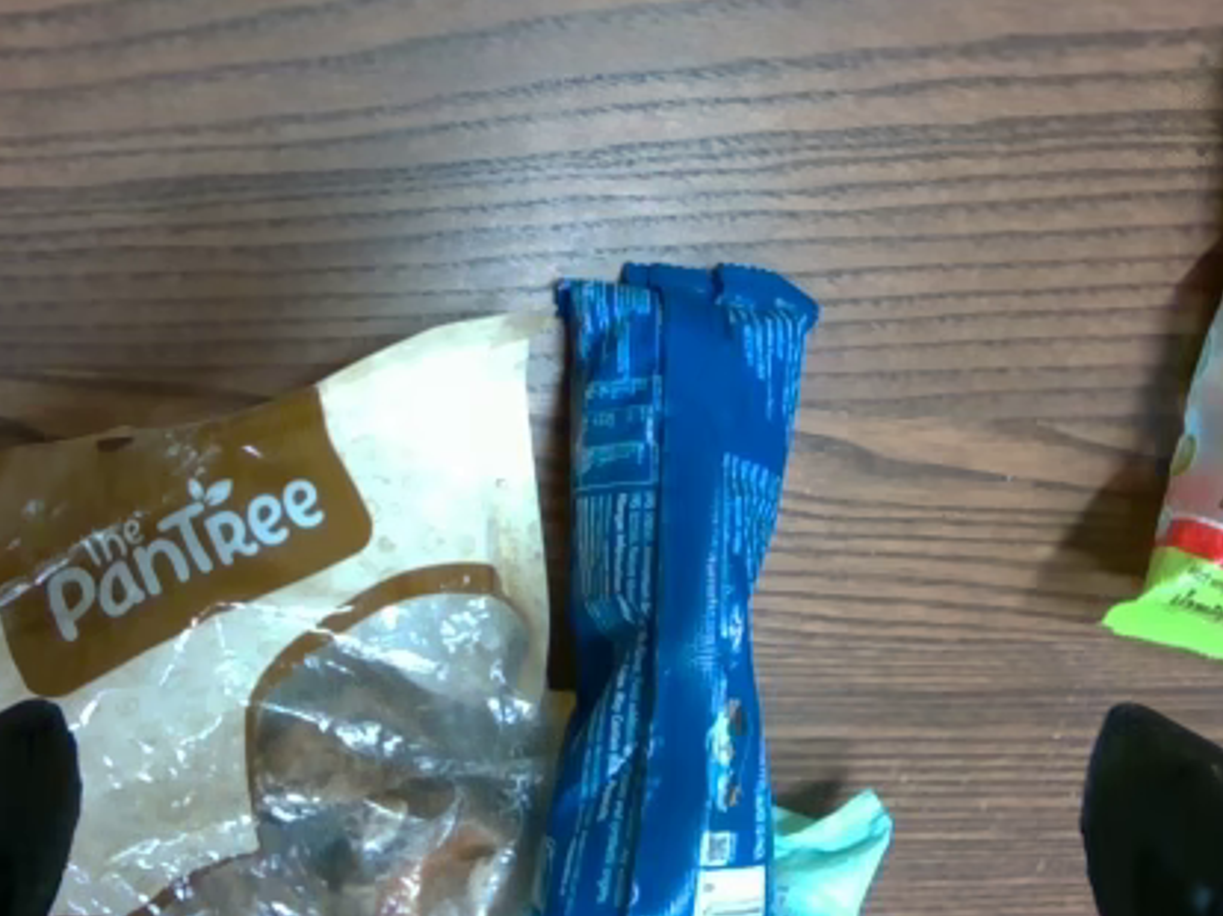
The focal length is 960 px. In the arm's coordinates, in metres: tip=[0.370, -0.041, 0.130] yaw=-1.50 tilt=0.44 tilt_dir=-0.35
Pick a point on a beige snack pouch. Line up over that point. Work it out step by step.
Beige snack pouch: pixel (246, 580)
Going straight down, the gripper lands at: (465, 552)
Error right in the picture ≈ -0.042 m
Error up in the picture ≈ -0.003 m
Picture right, in the arm's axes = (cos(yaw), sin(yaw)) = (cos(-1.50), sin(-1.50)) = (0.071, -0.997)
Picture up, in the arm's axes = (-sin(yaw), cos(yaw)) = (0.997, 0.071)
Move = error right · picture right + error up · picture up = -0.042 · (0.071, -0.997) + (-0.003) · (0.997, 0.071) = (-0.006, 0.042) m
New position = tip + move = (0.370, -0.041) + (-0.006, 0.042) = (0.364, 0.001) m
Length of the move = √((-0.006)² + 0.042²) = 0.042 m
Lined up to begin with (within 0.02 m)? 0.042 ≥ 0.02, so no
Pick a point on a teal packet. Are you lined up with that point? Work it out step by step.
Teal packet: pixel (831, 849)
Going straight down, the gripper lands at: (465, 552)
Error right in the picture ≈ 0.092 m
Error up in the picture ≈ -0.080 m
Picture right, in the arm's axes = (cos(yaw), sin(yaw)) = (cos(-1.50), sin(-1.50)) = (0.071, -0.997)
Picture up, in the arm's axes = (-sin(yaw), cos(yaw)) = (0.997, 0.071)
Move = error right · picture right + error up · picture up = 0.092 · (0.071, -0.997) + (-0.080) · (0.997, 0.071) = (-0.073, -0.097) m
New position = tip + move = (0.370, -0.041) + (-0.073, -0.097) = (0.297, -0.138) m
Length of the move = √((-0.073)² + (-0.097)²) = 0.121 m
Lined up (within 0.02 m)? 0.121 ≥ 0.02, so no
